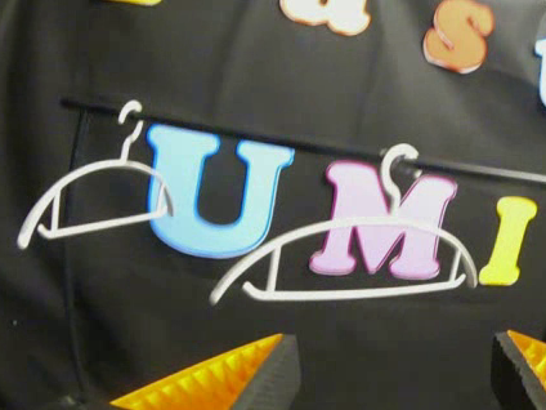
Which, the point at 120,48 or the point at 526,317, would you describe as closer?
the point at 120,48

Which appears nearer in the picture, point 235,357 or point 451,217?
point 235,357

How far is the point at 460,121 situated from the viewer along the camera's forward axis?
3.163ft

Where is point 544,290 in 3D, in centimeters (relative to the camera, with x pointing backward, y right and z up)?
(-103.7, 79.5, -33.1)

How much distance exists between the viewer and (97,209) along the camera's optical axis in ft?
3.093

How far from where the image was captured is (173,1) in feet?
2.796

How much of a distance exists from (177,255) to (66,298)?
1.170 feet

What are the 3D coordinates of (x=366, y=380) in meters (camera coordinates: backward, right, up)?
(-1.063, 0.225, -0.576)

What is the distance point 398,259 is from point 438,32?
68.6cm

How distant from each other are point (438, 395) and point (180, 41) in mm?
1315

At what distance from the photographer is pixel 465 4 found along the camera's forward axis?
3.024ft

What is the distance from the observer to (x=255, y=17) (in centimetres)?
88.0

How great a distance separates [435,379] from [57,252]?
1106 mm

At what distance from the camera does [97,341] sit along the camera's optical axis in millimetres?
1007

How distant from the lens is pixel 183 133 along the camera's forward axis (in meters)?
0.892

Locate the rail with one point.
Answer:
[475, 170]

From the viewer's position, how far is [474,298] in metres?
1.016
